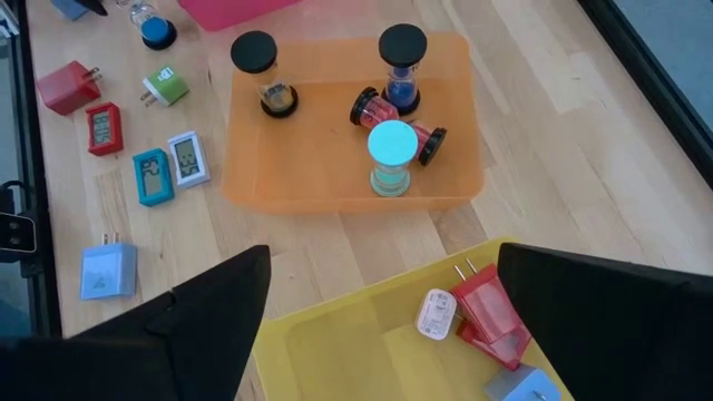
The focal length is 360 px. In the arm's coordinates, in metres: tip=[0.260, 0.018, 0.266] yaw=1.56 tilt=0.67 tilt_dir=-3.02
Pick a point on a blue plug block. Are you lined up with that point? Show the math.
Blue plug block: at (107, 260)
Spot straight below the gripper: (391, 295)
Offset right in the picture ≈ -0.300 m
Offset up in the picture ≈ 0.034 m
Picture right, in the arm's axes = (cos(yaw), sin(yaw)) = (cos(1.56), sin(1.56)) = (0.011, 1.000)
Picture up, in the arm's axes = (-sin(yaw), cos(yaw)) = (-1.000, 0.011)
Move = offset right × picture right + offset up × picture up = -0.300 × (0.011, 1.000) + 0.034 × (-1.000, 0.011) = (-0.037, -0.300) m
Goal = tip + move = (0.260, 0.018) + (-0.037, -0.300) = (0.223, -0.282) m
Length of the move = √((-0.037)² + (-0.300)²) = 0.302 m
Lined up (within 0.02 m)? 0.302 ≥ 0.02, so no
